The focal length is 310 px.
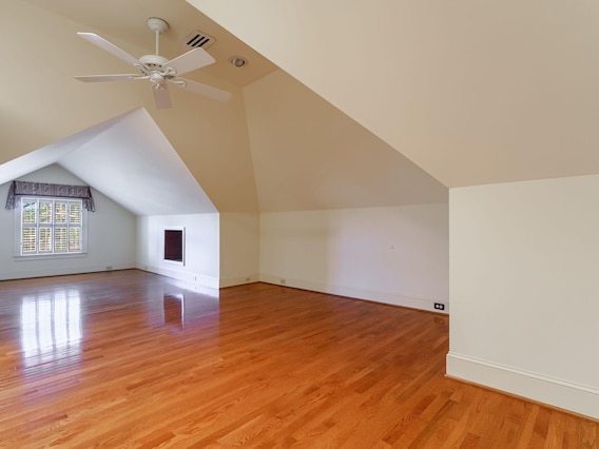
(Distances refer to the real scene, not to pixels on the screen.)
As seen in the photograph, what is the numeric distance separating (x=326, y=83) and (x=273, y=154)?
2.87 meters

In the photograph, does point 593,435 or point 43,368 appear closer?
point 593,435

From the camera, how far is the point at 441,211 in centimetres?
420

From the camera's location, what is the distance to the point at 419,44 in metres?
1.61

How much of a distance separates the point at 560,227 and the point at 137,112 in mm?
4474

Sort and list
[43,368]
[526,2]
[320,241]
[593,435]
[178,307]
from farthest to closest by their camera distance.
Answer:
[320,241]
[178,307]
[43,368]
[593,435]
[526,2]

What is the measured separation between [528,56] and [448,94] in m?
0.41

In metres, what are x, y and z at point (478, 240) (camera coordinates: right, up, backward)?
(1.36, -0.13, -2.36)

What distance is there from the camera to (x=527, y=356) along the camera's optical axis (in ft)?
7.03

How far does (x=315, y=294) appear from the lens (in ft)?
18.1

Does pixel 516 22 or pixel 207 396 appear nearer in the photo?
pixel 516 22

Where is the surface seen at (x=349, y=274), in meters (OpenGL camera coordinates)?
(0.84, -0.84, -5.24)

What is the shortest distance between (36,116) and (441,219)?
4879mm

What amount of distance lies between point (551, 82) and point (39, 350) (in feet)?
14.7

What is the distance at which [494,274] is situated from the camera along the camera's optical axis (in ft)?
7.50

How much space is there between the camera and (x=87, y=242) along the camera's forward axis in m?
8.10

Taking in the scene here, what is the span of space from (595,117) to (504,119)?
41cm

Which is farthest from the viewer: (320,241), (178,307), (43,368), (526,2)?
(320,241)

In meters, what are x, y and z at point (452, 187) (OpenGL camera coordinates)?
(1.21, 0.29, -2.45)

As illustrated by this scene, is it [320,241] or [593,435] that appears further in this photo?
[320,241]

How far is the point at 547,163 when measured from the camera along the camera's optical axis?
6.50 feet

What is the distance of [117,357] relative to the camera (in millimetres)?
2857

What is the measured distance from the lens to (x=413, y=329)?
3.57m
